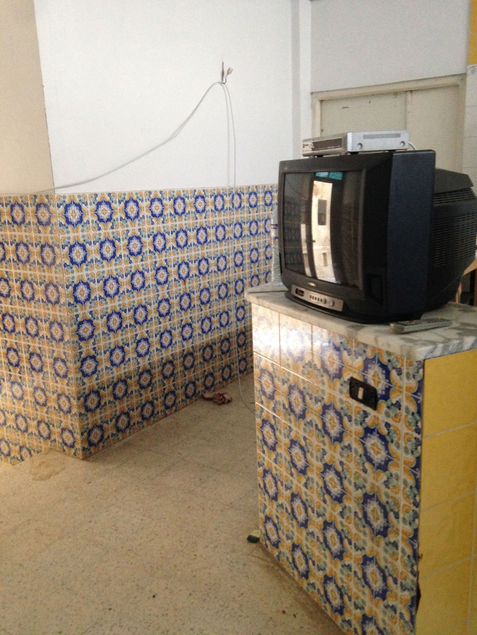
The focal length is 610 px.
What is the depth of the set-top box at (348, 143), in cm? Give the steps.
Endpoints: (301, 146), (408, 138)
Physical size ~ 34.8 cm
Size in the image = sqrt((408 - 301)**2 + (146 - 138)**2) = 107 px
Distance from the camera = focal length * physical size / size in the image = 610 * 34.8 / 107 = 198.4 cm
